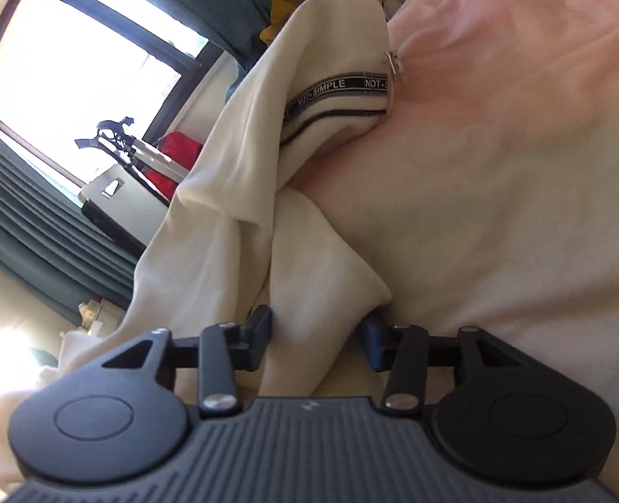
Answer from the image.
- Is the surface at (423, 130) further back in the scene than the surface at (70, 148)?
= nope
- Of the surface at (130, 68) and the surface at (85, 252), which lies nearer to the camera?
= surface at (130, 68)
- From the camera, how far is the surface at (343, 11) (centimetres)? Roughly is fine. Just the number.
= 14
